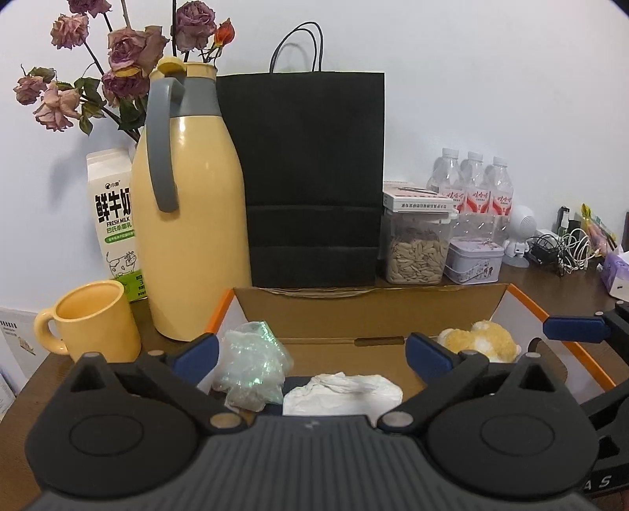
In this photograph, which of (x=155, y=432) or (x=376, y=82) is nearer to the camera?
(x=155, y=432)

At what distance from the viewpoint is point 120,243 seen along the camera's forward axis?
0.358 m

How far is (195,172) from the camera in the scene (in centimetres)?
25.8

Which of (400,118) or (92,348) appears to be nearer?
(92,348)

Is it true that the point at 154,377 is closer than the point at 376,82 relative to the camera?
Yes

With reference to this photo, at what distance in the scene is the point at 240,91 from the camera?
36.1 centimetres

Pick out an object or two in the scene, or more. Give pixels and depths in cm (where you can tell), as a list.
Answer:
- yellow jug [188, 220]: 26.7 cm
- clear plastic bag [252, 363]
- open cardboard box [366, 311]: 30.9 cm

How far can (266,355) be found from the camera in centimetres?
19.9

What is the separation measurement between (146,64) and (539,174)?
0.800m

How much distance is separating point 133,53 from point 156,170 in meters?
0.187

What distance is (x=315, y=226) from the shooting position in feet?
1.406

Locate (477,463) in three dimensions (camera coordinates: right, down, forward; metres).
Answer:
(0.032, 0.039, 0.040)

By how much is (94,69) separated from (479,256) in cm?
83.2

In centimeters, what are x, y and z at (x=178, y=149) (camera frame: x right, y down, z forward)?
(-12.9, -10.9, 24.8)

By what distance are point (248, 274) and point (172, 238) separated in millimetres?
109

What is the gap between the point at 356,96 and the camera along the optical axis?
358 millimetres

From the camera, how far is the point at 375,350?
0.309m

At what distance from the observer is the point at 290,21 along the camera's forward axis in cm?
39.6
